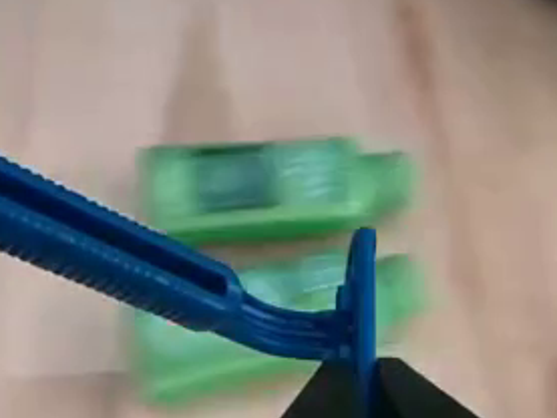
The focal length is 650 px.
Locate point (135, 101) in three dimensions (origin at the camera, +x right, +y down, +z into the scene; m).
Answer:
(-0.061, -0.046, 0.288)

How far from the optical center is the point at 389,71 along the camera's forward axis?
30.6cm

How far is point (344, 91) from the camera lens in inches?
11.72

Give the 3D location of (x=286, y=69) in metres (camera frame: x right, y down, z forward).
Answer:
(0.004, -0.063, 0.304)

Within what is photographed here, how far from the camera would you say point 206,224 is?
230mm

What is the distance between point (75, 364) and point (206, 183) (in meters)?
0.077

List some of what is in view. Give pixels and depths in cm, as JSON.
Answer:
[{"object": "blue-handled razor", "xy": [15, 189], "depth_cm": 8.7}]

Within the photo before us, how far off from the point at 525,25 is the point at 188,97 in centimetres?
17.3

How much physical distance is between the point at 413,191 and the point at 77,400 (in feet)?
0.499

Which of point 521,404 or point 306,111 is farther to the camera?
point 306,111

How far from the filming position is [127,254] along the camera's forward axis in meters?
0.095

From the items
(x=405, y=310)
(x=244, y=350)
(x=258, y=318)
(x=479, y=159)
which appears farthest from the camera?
(x=479, y=159)

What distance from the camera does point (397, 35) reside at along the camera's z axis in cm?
32.0

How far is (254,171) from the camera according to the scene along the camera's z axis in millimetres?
239

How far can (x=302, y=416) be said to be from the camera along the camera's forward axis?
3.10 inches

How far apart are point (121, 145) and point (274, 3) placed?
111 millimetres

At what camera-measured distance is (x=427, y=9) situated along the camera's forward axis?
0.331 metres

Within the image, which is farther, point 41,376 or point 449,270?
point 449,270
